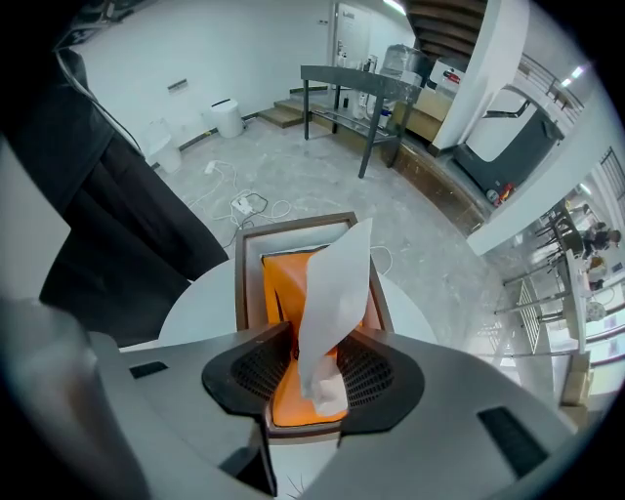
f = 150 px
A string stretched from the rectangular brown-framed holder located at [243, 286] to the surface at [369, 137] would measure 1318 mm.
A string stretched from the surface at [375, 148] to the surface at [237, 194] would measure 1560 mm.
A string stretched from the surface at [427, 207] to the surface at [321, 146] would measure 1317 mm.
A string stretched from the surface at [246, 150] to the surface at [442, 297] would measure 2425 mm.
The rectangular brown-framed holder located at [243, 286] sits 117 mm from the camera.
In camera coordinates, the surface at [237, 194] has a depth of 1175 mm.
